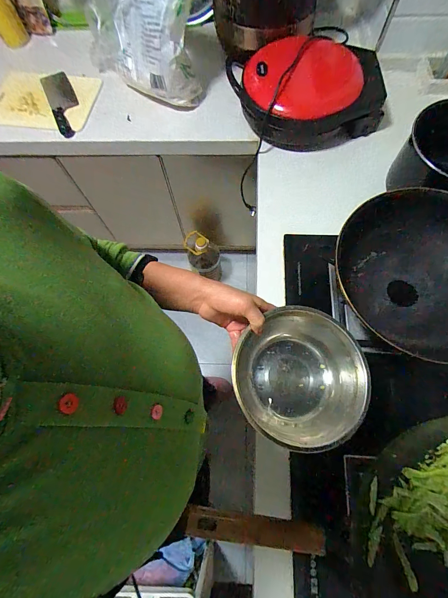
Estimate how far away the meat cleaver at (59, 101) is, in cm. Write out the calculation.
Endpoints: (49, 75), (72, 136)
Physical size: about 20.1 cm
Size in pixels = sqrt((72 - 49)^2 + (136 - 75)^2) = 65 px
Focal length: about 300 px
Depth = focal length * physical size / size in pixels = 300 * 20.1 / 65 = 92.8 cm
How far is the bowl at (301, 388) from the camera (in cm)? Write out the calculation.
Endpoints: (302, 306), (302, 453)
Physical size: about 21.5 cm
Size in pixels = 453 - 306 = 147 px
Depth = focal length * physical size / size in pixels = 300 * 21.5 / 147 = 43.9 cm
